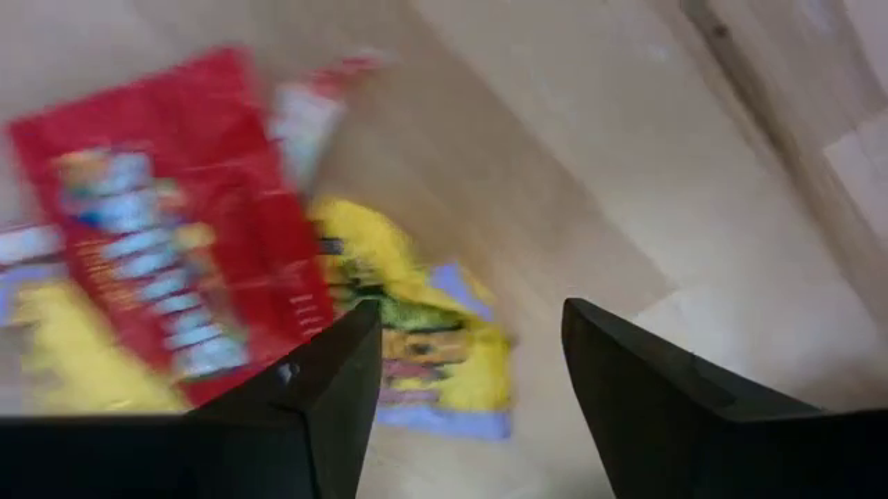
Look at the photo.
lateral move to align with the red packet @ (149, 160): Left: 77 mm.
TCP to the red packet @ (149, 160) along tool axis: 6 mm.
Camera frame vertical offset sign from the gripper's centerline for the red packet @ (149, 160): Up.
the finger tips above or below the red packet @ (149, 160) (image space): Below.
